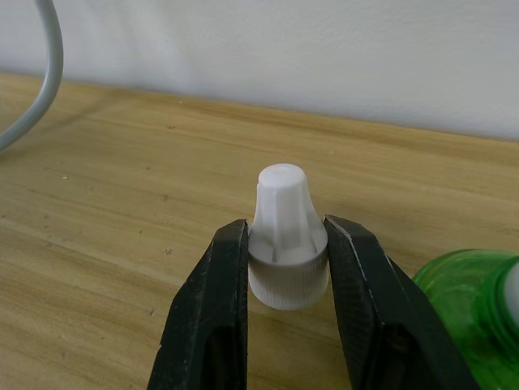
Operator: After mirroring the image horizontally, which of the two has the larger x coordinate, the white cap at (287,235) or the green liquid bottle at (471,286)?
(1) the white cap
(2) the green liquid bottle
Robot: 1
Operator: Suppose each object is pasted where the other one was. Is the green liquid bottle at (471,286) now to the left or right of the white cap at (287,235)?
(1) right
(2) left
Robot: 2
